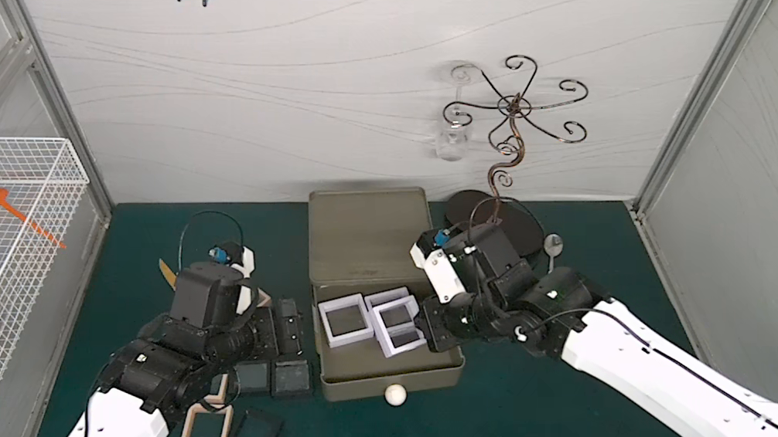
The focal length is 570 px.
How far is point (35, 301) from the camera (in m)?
0.693
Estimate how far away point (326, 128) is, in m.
1.120
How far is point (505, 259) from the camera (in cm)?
59.5
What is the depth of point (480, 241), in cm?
58.6
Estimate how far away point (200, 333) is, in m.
0.562
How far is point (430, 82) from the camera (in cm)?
102.5
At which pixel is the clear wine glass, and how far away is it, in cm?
(458, 76), 97.4 cm
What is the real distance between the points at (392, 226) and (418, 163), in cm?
30.2
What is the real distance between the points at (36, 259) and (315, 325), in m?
0.375
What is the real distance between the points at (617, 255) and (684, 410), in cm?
74.5
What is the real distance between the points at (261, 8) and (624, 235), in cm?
86.1
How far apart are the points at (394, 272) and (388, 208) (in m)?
0.131
